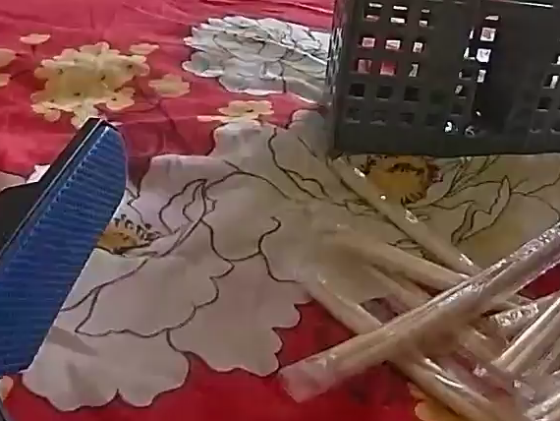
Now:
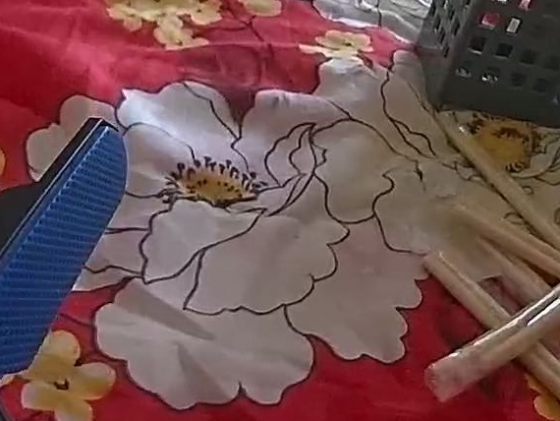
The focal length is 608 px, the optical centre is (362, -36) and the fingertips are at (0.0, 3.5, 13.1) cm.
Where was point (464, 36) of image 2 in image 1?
[342, 86]
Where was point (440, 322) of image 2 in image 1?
[318, 339]
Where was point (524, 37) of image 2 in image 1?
[402, 77]
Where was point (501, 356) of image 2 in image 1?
[364, 361]
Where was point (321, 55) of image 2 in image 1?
[219, 122]
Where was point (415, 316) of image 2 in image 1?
[291, 334]
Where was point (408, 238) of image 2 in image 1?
[292, 269]
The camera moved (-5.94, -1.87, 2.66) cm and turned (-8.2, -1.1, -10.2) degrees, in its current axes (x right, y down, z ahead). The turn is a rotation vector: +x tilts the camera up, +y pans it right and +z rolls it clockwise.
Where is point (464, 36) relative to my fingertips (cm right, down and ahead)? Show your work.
Same point in image 1: (342, 86)
Lens distortion: small
With the camera's turn undone = (342, 86) rotated by (8.2, 1.1, 10.2) degrees = (341, -6)
Parallax in x = 341 - 464 = -123 px
Pixels from centre = 341 - 362 = -21 px
Depth = (focal length · move right - pixels from centre · move ahead) / parallax = (608 · (-5.94) - (-21) · 2.66) / (-123) = (-3611.52 - (-55.86)) / (-123) = -3555.66 / (-123) = 28.9 cm
Right of the camera = (x - centre x) · depth / focal length = (464 - 362) · 28.9 / 608 = 4.8 cm
Down from the camera = (y - centre y) · depth / focal length = (36 - (-36)) · 28.9 / 608 = 3.4 cm
From the fingertips = (right, down, depth) - fingertips = (4.8, 3.4, 28.9) - (0.0, 3.5, 13.1) = (4.8, -0.1, 15.8) cm
Would closing now pinch that exact spot? no
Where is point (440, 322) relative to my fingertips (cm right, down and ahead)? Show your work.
Same point in image 1: (318, 339)
Lens distortion: too large to triangulate
Depth ≈ 17.8 cm
Right of the camera ≈ 2.6 cm
Down from the camera ≈ 12.0 cm
From the fingertips = (right, down, depth) - fingertips = (2.6, 12.0, 17.8) - (0.0, 3.5, 13.1) = (2.6, 8.5, 4.7) cm
Would closing now pinch that exact spot? no
